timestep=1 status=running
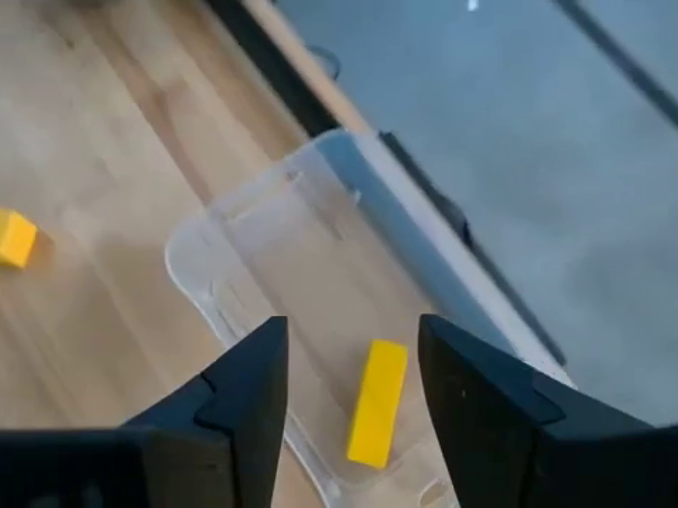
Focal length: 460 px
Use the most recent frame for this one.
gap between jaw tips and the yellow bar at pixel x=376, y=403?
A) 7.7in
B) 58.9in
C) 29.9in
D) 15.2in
A)
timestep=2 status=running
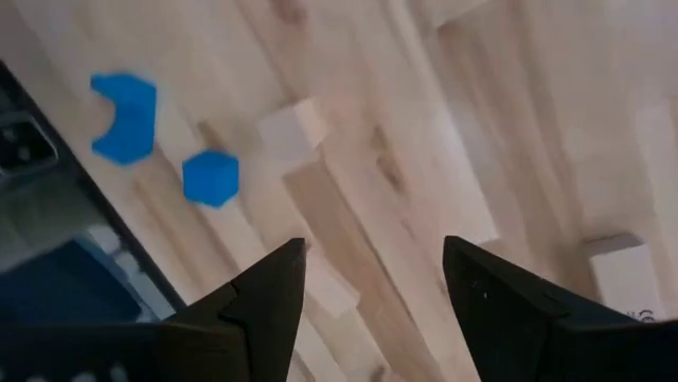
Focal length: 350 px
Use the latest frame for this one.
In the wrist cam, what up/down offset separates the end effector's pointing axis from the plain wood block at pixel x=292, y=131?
up 0.6in
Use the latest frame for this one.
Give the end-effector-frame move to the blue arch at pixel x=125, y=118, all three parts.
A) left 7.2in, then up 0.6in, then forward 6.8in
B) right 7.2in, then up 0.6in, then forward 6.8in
A)
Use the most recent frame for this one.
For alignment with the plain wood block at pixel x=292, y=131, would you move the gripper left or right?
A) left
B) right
A)
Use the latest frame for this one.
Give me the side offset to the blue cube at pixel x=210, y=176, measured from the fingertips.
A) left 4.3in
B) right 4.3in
A)
